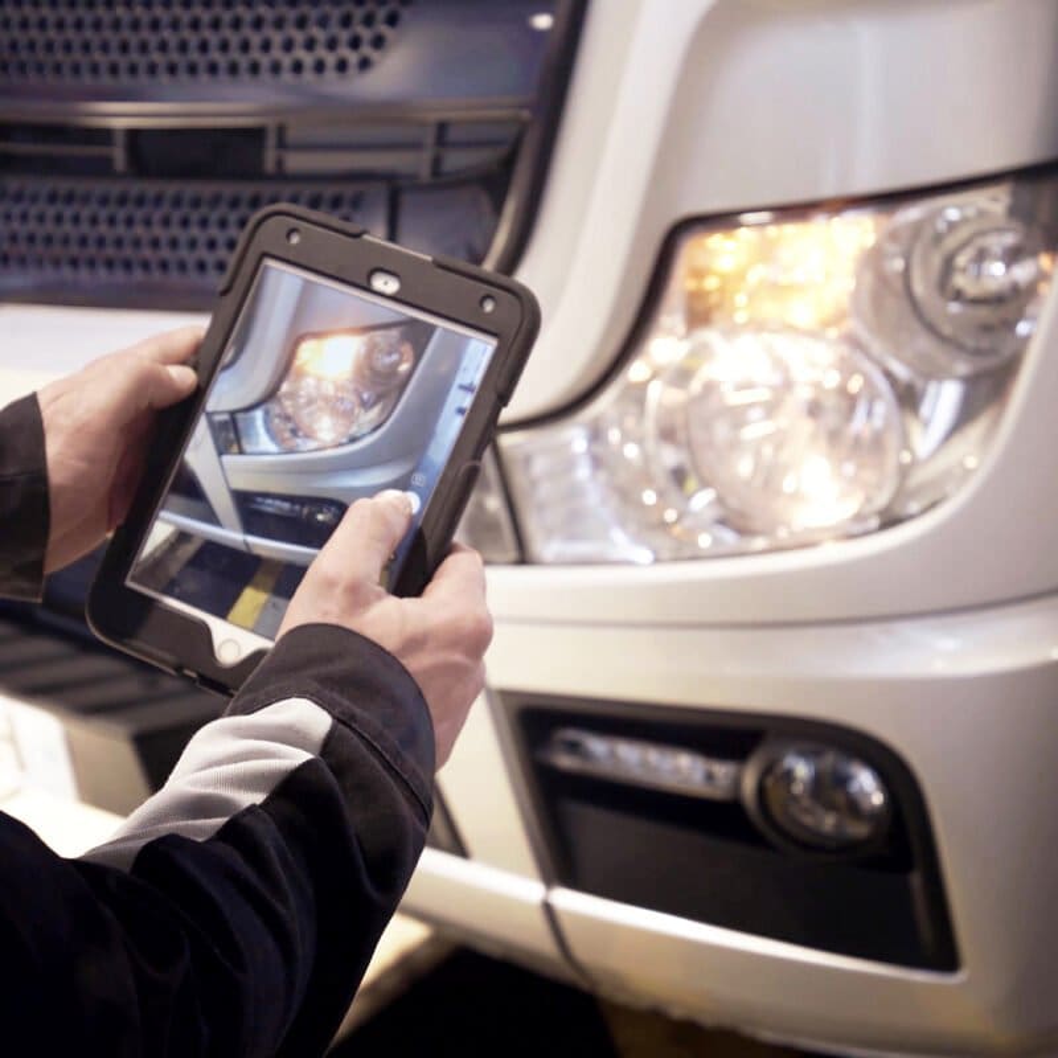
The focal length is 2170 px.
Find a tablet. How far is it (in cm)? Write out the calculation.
Location: (306, 435)
Edges: (131, 650), (452, 261)
Size in the image = √((452 − 131)² + (650 − 261)²) = 504 px
Real size ≈ 22.7 cm
Depth = focal length × real size ÷ size in the image = 2170 × 22.7 ÷ 504 = 97.7 cm
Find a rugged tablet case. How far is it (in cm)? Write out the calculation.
Location: (175, 426)
Edges: (115, 644), (448, 259)
Size in the image = √((448 − 115)² + (644 − 259)²) = 509 px
Real size ≈ 22.7 cm
Depth = focal length × real size ÷ size in the image = 2170 × 22.7 ÷ 509 = 96.8 cm
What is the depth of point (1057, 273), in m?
0.923
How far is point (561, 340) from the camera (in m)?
0.985
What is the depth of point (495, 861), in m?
1.108
